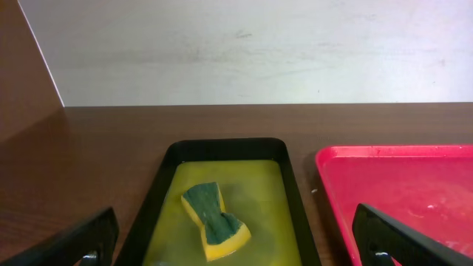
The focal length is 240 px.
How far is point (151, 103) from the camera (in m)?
0.651
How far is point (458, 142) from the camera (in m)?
0.431
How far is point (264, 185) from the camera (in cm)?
35.6
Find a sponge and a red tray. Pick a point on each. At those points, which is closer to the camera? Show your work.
Sponge: at (225, 235), depth ≈ 25.3 cm
Red tray: at (411, 180), depth ≈ 34.9 cm
Comparison: 25.3 < 34.9
Answer: sponge
